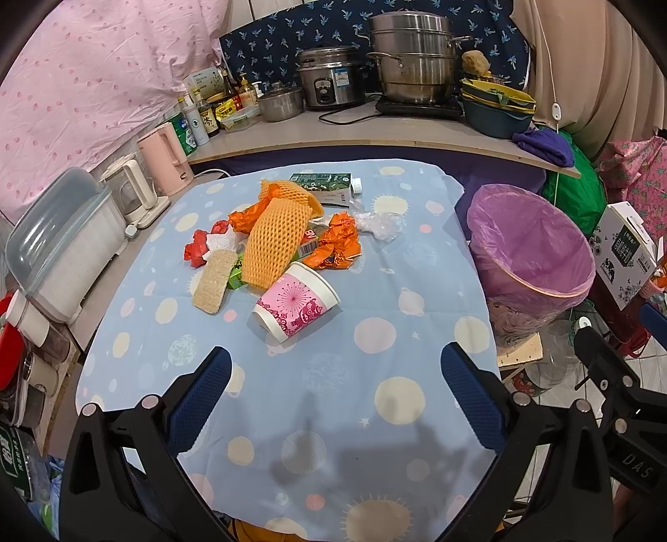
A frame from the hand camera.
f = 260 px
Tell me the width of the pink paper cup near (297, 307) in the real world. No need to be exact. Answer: I'd put it at 86 mm.
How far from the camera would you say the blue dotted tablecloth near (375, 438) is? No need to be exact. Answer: It's roughly 211 mm from the lens.
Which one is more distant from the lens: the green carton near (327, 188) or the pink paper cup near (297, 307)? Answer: The green carton is deeper.
